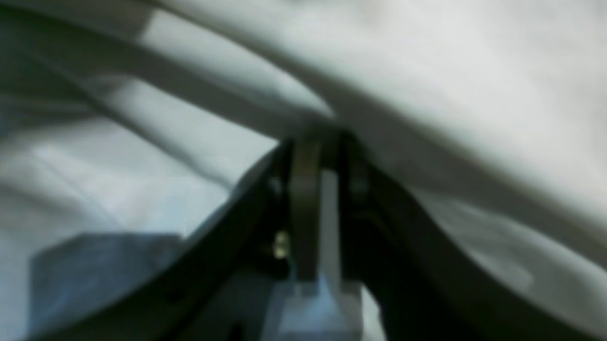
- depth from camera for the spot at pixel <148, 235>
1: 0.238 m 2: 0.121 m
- 2
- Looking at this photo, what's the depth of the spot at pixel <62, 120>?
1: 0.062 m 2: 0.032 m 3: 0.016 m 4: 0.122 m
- 4
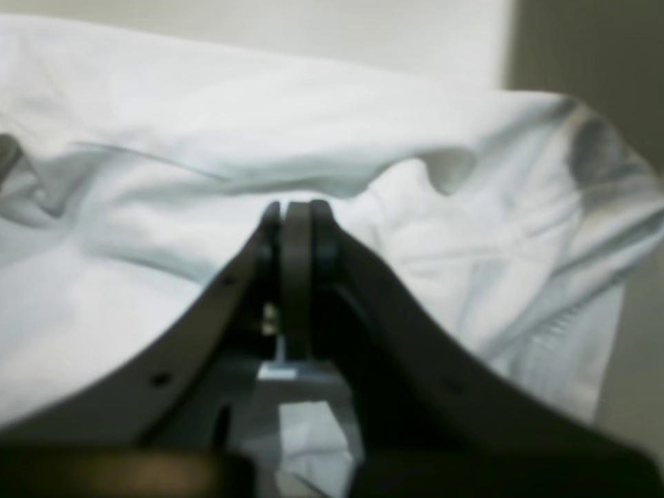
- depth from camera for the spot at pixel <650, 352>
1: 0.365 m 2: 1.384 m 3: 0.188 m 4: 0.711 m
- 3
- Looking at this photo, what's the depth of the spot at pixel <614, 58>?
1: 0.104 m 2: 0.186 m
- 2
